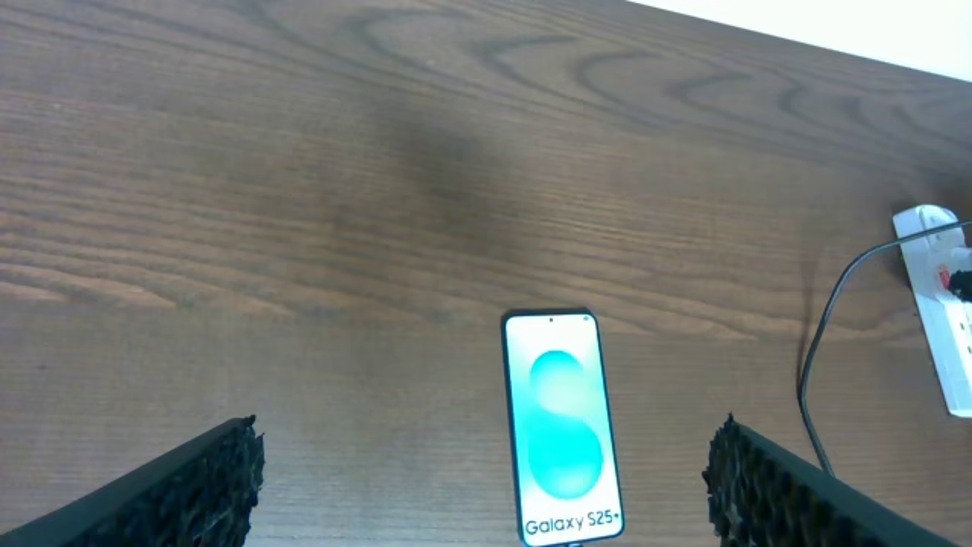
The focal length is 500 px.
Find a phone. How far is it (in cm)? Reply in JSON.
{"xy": [562, 435], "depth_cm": 34.9}
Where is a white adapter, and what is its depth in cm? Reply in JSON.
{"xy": [936, 256], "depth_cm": 46.7}
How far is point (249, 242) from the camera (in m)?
0.339
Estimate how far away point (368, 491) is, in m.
0.313
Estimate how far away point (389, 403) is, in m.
0.331
